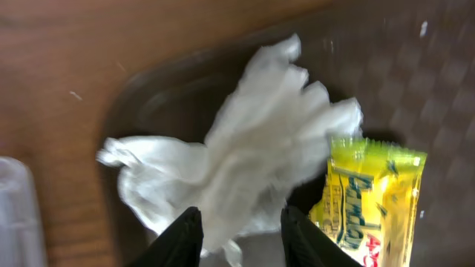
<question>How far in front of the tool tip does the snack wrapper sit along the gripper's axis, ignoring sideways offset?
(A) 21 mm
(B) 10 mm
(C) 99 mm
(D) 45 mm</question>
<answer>(A)</answer>
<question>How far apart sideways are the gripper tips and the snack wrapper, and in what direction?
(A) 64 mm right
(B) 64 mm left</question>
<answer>(A)</answer>
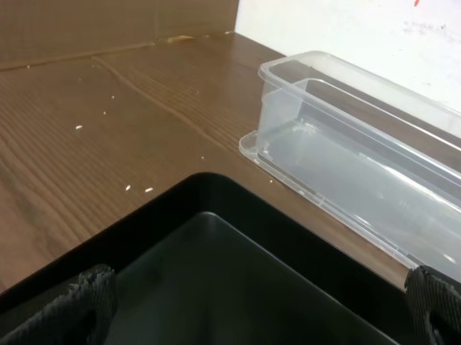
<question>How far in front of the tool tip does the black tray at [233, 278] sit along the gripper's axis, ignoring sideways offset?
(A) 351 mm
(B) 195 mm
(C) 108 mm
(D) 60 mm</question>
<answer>(C)</answer>
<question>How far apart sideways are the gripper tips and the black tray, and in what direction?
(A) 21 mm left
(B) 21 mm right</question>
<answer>(A)</answer>
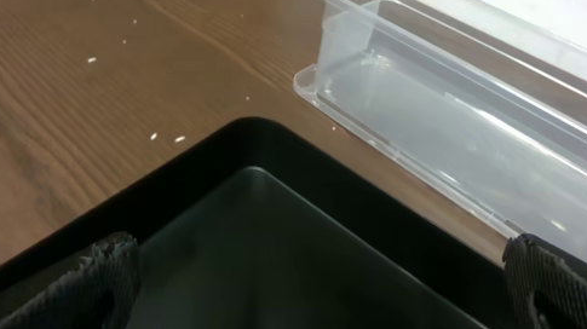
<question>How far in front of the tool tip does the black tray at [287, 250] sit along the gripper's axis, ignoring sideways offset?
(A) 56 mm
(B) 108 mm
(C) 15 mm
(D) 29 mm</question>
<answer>(B)</answer>
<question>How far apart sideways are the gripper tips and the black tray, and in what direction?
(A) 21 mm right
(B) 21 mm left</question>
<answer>(B)</answer>
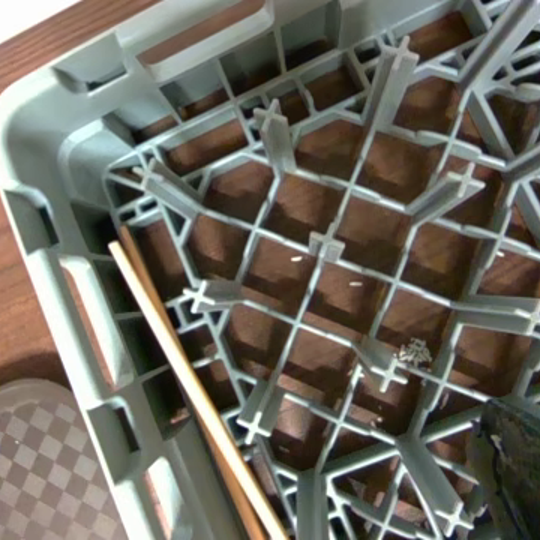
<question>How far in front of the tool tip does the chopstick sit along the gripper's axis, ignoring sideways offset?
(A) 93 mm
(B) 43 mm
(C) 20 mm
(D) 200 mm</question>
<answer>(A)</answer>
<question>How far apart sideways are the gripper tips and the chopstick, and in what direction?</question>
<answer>9 mm right</answer>
